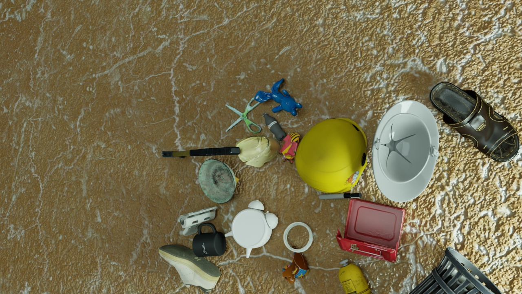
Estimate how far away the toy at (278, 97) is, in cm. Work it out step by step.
Edges: (273, 84), (295, 116)
Real size across the view ≈ 12.4 cm
Size in pixels = √((295 − 273)² + (116 − 84)²) = 39 px
Focal length ≈ 370 px
Distance from the camera = focal length × real size / size in pixels = 370 × 12.4 / 39 = 117.6 cm
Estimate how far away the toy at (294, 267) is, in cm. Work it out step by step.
Edges: (283, 276), (306, 260)
Real size across the view ≈ 8.8 cm
Size in pixels = √((306 − 283)² + (276 − 260)²) = 28 px
Distance from the camera = focal length × real size / size in pixels = 370 × 8.8 / 28 = 116.3 cm
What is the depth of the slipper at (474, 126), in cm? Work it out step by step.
Edges: (435, 85), (515, 155)
Real size across the view ≈ 27.9 cm
Size in pixels = √((515 − 435)² + (155 − 85)²) = 106 px
Distance from the camera = focal length × real size / size in pixels = 370 × 27.9 / 106 = 97.4 cm
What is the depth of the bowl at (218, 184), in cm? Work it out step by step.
Edges: (217, 159), (217, 203)
Real size across the view ≈ 14.9 cm
Size in pixels = 203 − 159 = 44 px
Distance from the camera = focal length × real size / size in pixels = 370 × 14.9 / 44 = 125.3 cm
